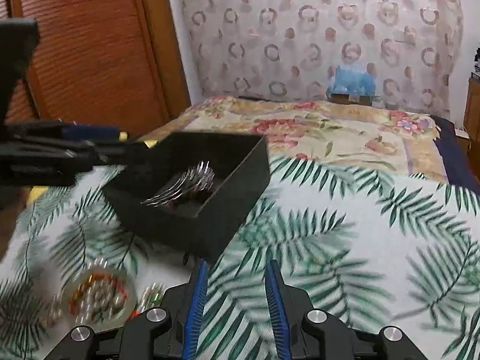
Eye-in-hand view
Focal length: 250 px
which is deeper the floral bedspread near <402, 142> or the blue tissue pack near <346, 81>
The blue tissue pack.
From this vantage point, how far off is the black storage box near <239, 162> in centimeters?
About 27.9 cm.
